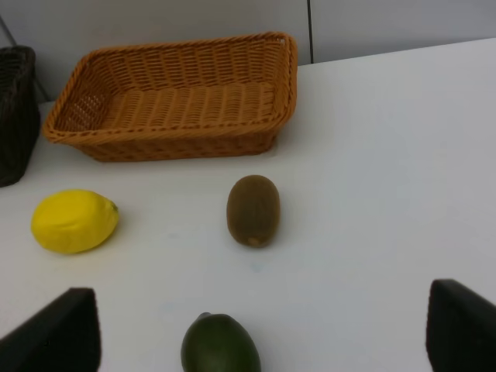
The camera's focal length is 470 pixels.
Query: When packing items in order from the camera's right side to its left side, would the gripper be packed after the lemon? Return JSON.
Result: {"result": "no"}
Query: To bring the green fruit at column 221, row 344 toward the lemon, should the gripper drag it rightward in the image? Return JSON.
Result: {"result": "no"}
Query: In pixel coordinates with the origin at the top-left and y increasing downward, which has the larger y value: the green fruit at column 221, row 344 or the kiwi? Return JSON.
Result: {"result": "the green fruit"}
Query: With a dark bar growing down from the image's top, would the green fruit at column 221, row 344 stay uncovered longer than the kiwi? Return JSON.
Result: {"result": "yes"}
